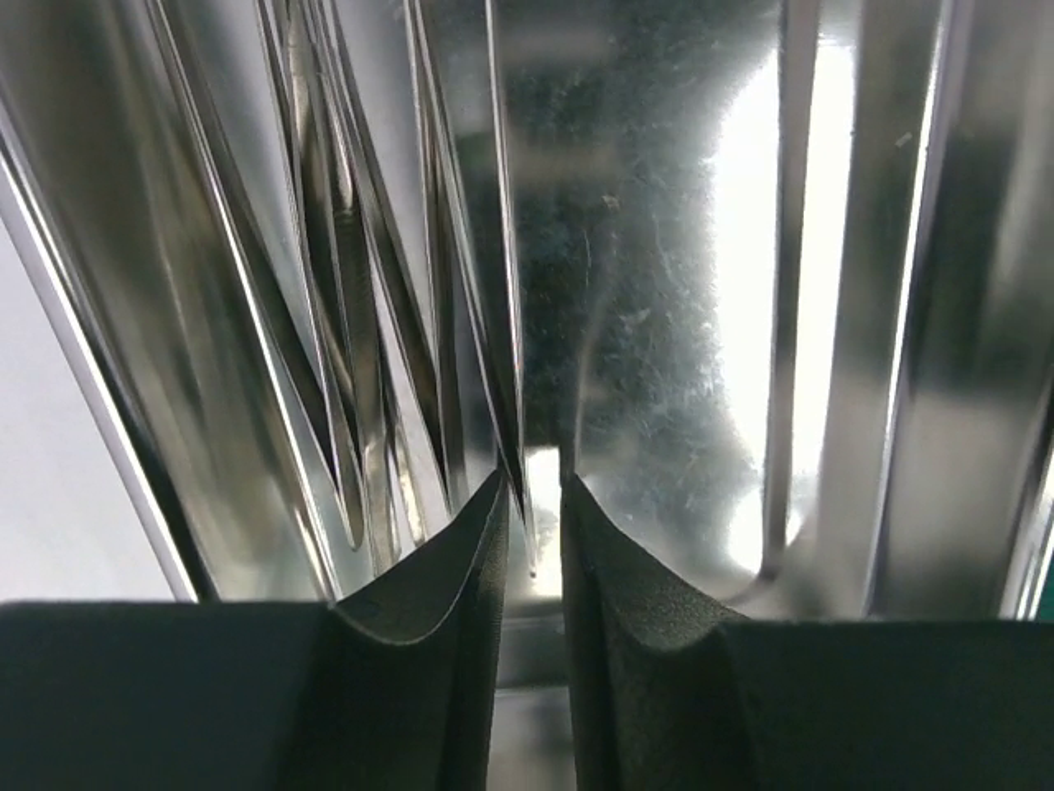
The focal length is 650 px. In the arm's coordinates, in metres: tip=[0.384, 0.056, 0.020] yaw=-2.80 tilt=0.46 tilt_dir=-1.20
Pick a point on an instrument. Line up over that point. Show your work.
Instrument: pixel (524, 470)
Going straight down, the gripper lands at: (533, 476)
Offset right in the image ≈ -0.002 m
Offset up in the image ≈ 0.002 m
Image right, in the arm's axes = (cos(yaw), sin(yaw)) = (cos(-2.80), sin(-2.80)) = (-0.942, -0.335)
Image up, in the arm's axes = (-sin(yaw), cos(yaw)) = (0.335, -0.942)
Move = offset right × image right + offset up × image up = -0.002 × (-0.942, -0.335) + 0.002 × (0.335, -0.942) = (0.003, -0.001) m
New position = tip + move = (0.384, 0.056) + (0.003, -0.001) = (0.387, 0.055) m
Length of the move = √(0.003² + (-0.001)²) = 0.003 m
Already lined up (within 0.02 m)? 0.003 < 0.02, so yes
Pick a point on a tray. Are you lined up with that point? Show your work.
Tray: pixel (659, 330)
Going straight down, the gripper lands at: (533, 476)
Offset right in the image ≈ 0.027 m
Offset up in the image ≈ 0.037 m
Image right, in the arm's axes = (cos(yaw), sin(yaw)) = (cos(-2.80), sin(-2.80)) = (-0.942, -0.335)
Image up, in the arm's axes = (-sin(yaw), cos(yaw)) = (0.335, -0.942)
Move = offset right × image right + offset up × image up = 0.027 × (-0.942, -0.335) + 0.037 × (0.335, -0.942) = (-0.013, -0.044) m
New position = tip + move = (0.384, 0.056) + (-0.013, -0.044) = (0.371, 0.012) m
Length of the move = √((-0.013)² + (-0.044)²) = 0.046 m
Lined up (within 0.02 m)? 0.046 ≥ 0.02, so no
